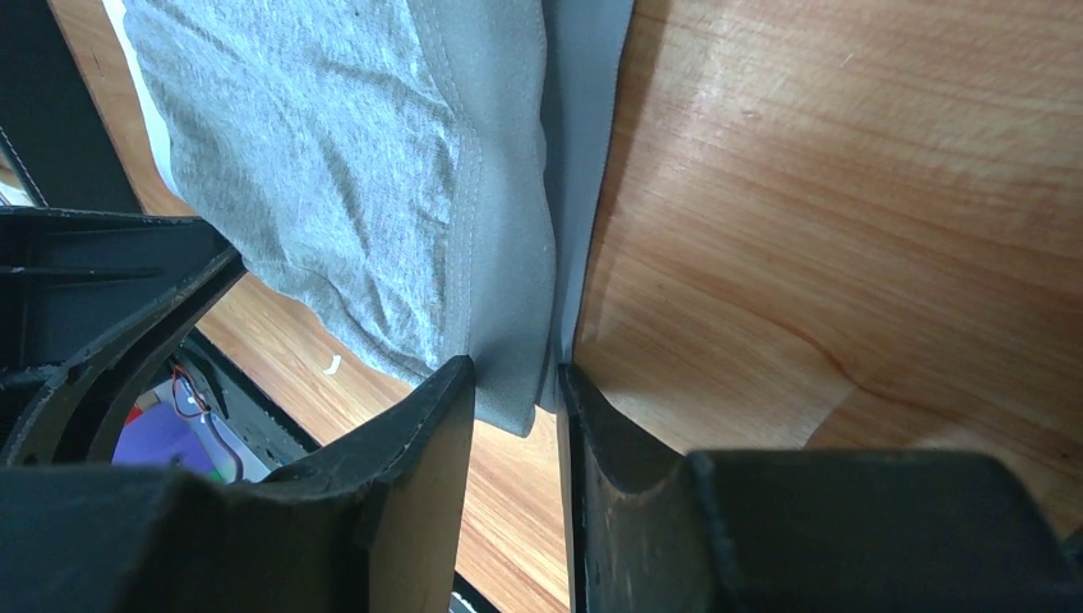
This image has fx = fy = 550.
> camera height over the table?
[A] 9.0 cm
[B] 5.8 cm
[A]
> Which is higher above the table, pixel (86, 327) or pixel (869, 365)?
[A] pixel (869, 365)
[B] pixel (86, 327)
[B]
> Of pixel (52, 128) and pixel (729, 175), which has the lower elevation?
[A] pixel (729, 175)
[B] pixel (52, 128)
[A]
